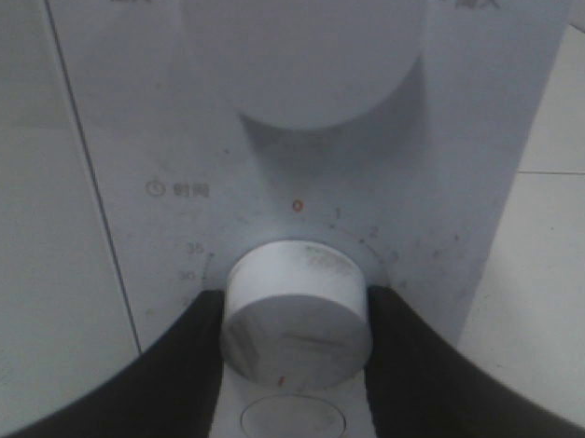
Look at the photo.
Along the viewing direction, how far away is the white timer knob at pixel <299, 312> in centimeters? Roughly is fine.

10 centimetres

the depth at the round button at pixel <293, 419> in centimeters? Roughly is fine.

16 centimetres

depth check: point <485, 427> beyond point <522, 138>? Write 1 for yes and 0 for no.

0

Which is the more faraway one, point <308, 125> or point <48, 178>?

point <48, 178>

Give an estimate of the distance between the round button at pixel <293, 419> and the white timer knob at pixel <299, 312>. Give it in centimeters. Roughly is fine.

7 centimetres

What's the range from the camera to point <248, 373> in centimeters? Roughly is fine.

12 centimetres

